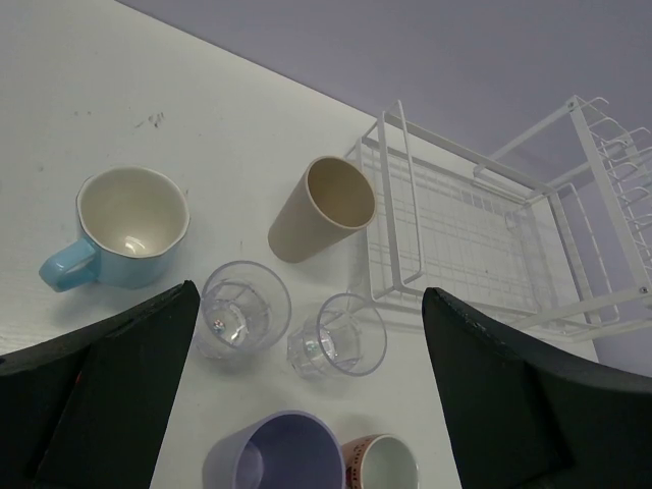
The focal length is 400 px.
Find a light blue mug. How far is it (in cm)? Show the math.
Location: (127, 225)
Edge pixels: (97, 281), (153, 171)
Size in pixels = √((153 − 97)² + (281 − 171)²) = 123 px
Physical size ≈ 10.5 cm
Depth = focal length × physical size / size in pixels = 400 × 10.5 / 123 = 34.1 cm
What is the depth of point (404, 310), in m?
0.566
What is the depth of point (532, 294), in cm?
74.1
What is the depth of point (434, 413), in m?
0.519
